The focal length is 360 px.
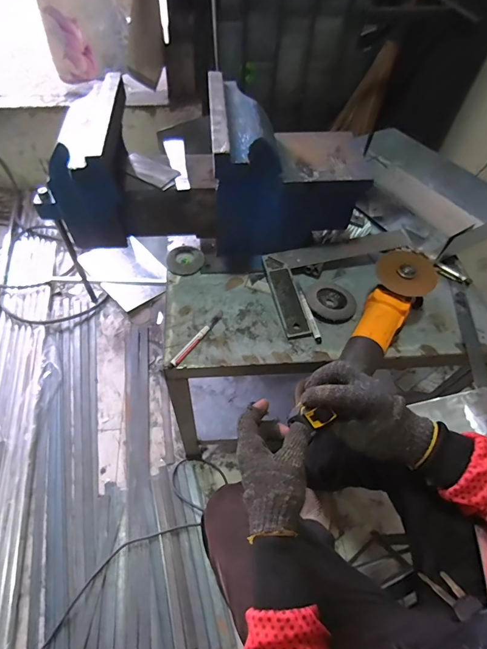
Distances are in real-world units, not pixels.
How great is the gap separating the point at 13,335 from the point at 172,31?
4.049 feet

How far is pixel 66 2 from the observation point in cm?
124.6

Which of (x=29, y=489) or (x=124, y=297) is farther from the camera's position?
(x=124, y=297)

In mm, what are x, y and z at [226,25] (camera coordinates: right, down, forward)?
(-66, -1081, 1326)

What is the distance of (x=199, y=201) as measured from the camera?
0.624m

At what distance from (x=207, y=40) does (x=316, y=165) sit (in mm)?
1085

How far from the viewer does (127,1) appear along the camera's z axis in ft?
4.070

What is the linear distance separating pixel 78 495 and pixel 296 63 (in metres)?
1.726

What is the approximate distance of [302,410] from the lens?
0.459 metres

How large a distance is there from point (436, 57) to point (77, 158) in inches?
54.35

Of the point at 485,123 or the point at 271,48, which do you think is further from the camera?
the point at 271,48

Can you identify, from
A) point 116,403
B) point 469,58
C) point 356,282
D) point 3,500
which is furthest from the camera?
point 469,58

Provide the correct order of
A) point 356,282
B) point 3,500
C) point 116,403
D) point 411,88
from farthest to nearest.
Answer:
1. point 411,88
2. point 116,403
3. point 3,500
4. point 356,282

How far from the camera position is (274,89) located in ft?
4.969

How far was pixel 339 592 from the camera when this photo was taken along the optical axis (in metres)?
0.434

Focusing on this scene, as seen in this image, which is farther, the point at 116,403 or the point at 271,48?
the point at 271,48

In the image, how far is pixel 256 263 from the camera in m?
0.729

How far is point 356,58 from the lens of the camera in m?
1.470

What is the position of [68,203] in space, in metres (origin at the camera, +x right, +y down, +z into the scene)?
(-0.287, -0.198, 0.577)

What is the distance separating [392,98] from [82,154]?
144.7cm

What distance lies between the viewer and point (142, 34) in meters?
1.314

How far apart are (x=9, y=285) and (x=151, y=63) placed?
1.008 meters

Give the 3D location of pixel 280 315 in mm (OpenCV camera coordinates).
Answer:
(66, -15, 655)
